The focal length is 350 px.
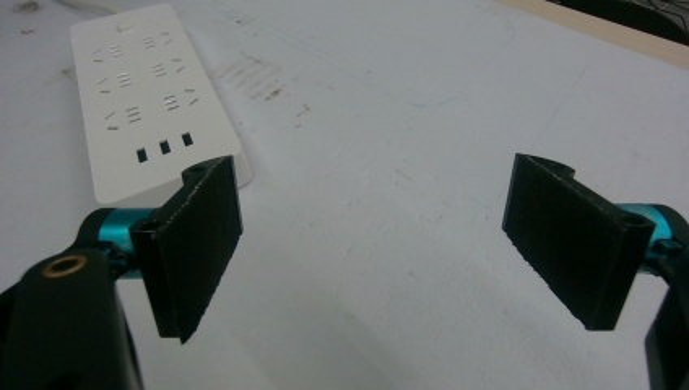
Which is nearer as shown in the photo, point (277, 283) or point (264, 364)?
point (264, 364)

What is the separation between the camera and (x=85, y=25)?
0.993ft

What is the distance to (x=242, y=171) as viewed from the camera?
0.741 ft

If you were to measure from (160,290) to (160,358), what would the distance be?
13.2 centimetres

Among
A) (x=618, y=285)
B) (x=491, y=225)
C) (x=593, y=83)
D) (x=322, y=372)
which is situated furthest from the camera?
(x=593, y=83)

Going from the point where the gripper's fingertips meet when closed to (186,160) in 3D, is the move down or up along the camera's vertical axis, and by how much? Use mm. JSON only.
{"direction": "up", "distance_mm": 27}

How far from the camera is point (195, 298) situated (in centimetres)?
8.3

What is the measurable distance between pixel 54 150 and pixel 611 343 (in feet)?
1.228

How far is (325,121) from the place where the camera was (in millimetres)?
274

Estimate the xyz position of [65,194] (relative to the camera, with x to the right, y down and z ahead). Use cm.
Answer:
(-18.6, 0.0, 23.4)

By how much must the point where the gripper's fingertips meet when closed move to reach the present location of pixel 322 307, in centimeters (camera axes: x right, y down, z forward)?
(-2.0, 5.5, 7.8)

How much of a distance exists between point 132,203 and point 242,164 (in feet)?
0.215

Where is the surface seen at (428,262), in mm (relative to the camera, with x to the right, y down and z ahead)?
(49, 39, 205)

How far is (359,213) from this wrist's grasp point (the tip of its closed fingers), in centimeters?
11.2

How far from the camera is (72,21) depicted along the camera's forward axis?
0.361m

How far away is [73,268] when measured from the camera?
0.210 feet

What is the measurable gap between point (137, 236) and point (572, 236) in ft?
0.315

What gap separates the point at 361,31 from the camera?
1.144 ft

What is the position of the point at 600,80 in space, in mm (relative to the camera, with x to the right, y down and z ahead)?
(222, -99, 304)

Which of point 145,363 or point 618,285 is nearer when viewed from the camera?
point 618,285

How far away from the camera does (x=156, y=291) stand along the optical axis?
7.3 centimetres

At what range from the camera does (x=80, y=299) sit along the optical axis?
0.185 feet

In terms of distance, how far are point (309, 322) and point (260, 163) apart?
4.61 inches

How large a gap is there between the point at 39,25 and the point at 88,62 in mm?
157

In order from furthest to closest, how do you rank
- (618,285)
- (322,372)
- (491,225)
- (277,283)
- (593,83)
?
(593,83)
(491,225)
(277,283)
(322,372)
(618,285)

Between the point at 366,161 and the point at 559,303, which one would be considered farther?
the point at 366,161

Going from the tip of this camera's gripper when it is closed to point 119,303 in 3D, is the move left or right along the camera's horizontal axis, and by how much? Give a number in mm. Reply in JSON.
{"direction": "left", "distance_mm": 46}
